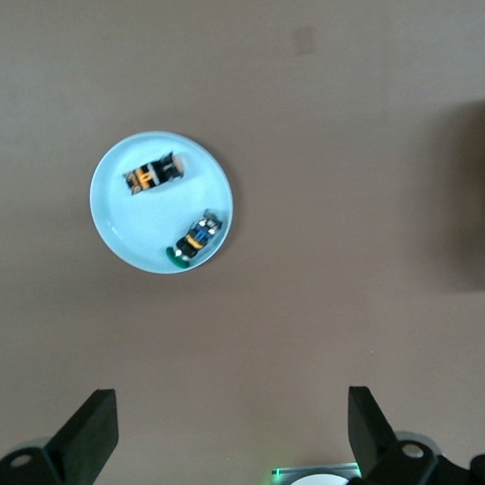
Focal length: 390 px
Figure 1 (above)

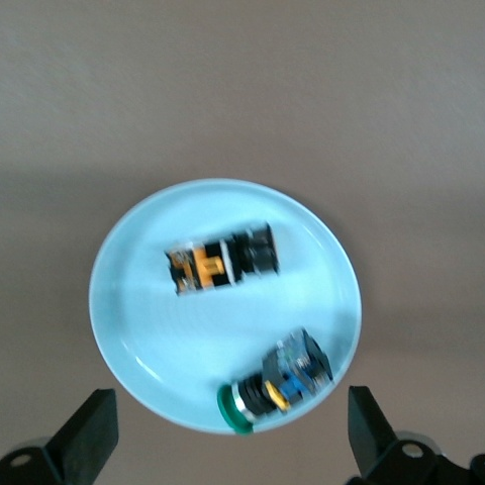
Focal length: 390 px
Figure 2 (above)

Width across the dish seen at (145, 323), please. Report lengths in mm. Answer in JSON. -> {"estimate_mm": 188}
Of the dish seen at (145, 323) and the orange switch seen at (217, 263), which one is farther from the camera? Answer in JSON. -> {"estimate": "dish"}
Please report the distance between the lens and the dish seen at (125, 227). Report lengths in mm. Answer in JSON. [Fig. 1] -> {"estimate_mm": 534}
